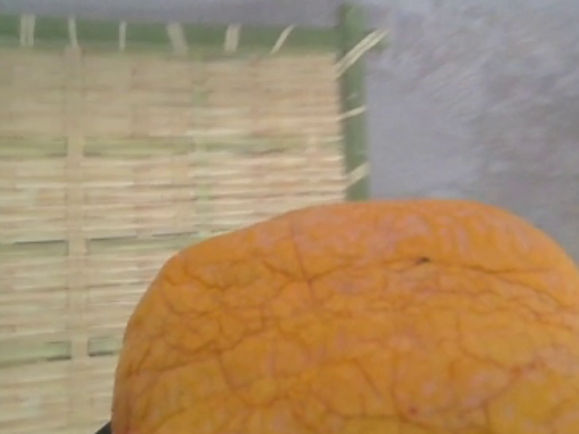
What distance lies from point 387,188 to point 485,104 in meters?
0.066

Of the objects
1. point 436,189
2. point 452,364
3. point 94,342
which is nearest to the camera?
point 452,364

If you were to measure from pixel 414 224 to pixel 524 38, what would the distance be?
9.57 inches

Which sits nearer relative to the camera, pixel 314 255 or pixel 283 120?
pixel 314 255

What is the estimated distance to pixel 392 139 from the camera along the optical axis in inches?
10.22

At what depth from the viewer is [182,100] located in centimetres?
23.1

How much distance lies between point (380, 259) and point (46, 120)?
175mm

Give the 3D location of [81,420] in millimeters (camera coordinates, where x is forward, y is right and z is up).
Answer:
(210, -67, -66)

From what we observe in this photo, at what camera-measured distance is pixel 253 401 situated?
0.067 meters

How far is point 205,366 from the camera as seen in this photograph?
71 millimetres

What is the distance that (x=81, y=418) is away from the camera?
8.27 inches

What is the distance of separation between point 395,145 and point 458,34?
0.213ft

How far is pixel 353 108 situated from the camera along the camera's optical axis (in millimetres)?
234

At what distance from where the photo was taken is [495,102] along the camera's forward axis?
10.85 inches

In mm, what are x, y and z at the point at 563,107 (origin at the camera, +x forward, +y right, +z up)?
(285, 132, 53)

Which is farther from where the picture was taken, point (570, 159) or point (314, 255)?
point (570, 159)

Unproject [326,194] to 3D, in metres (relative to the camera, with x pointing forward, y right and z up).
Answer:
(0.237, 0.015, 0.009)

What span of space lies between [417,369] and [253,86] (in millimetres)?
182

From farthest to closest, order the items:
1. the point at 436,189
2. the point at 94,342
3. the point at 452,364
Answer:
the point at 436,189 > the point at 94,342 > the point at 452,364

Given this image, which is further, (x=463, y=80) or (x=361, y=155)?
(x=463, y=80)

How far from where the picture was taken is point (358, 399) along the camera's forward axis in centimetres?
6.5

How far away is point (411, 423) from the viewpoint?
0.206 feet
